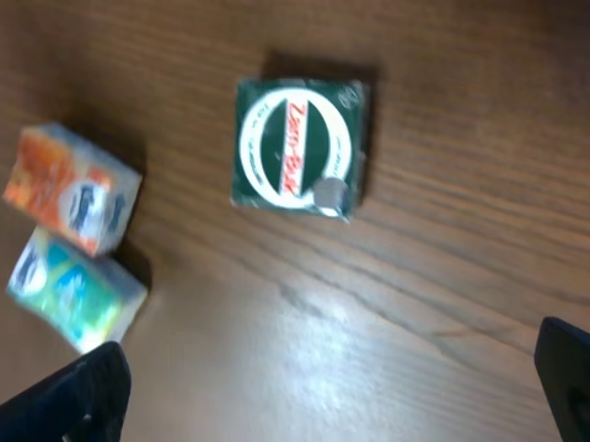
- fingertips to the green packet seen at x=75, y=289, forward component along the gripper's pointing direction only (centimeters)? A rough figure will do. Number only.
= 12
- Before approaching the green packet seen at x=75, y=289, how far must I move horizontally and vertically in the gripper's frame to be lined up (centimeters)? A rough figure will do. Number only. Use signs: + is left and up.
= 14, -6
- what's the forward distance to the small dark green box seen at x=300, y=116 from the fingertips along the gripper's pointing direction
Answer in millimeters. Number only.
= 117
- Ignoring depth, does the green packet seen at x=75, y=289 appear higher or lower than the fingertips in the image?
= Higher.
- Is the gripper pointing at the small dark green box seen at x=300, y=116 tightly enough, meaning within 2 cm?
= No.
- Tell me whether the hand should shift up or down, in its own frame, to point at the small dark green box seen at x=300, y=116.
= up
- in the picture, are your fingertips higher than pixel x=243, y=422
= Yes.
